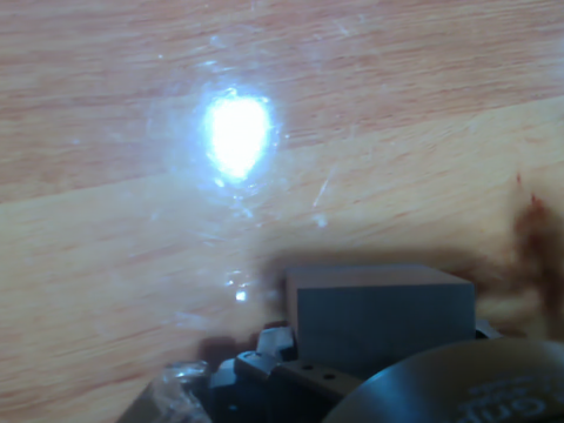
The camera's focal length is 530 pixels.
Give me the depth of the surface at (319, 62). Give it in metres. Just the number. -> 0.230
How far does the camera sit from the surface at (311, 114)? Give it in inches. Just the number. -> 9.1
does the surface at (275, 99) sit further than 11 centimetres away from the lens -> Yes.
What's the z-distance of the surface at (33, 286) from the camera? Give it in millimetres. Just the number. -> 225
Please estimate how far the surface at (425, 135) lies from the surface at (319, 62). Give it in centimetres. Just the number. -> 5.6
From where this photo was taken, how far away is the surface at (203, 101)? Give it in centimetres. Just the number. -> 22.8
